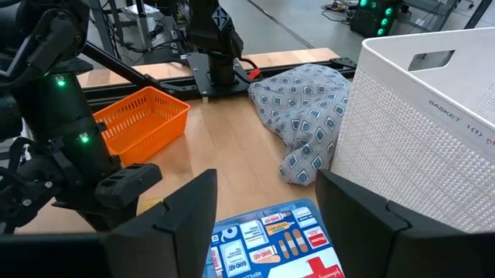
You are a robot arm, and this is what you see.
<question>Let me know the depth of the blue first-aid box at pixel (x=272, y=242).
a) 13 centimeters
b) 29 centimeters</question>
<answer>b) 29 centimeters</answer>
<question>For this frame, decide whether the end effector is aligned with the grey patterned cloth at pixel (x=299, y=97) to within 5 centimeters.
a) Yes
b) No</question>
<answer>b) No</answer>
<question>How big is the gap between the gripper tips and the orange basket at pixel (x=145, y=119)?
a) 15 centimeters
b) 26 centimeters
c) 74 centimeters
d) 44 centimeters</question>
<answer>d) 44 centimeters</answer>
<question>The blue first-aid box is the target. How far do I shift sideways and vertically to align?
a) 2 centimeters to the right, 16 centimeters up
b) 2 centimeters to the right, 16 centimeters down</question>
<answer>b) 2 centimeters to the right, 16 centimeters down</answer>
<question>How far is the grey patterned cloth in front of your fingers, counting only the gripper's forward direction?
a) 39 centimeters
b) 14 centimeters
c) 65 centimeters
d) 23 centimeters</question>
<answer>a) 39 centimeters</answer>
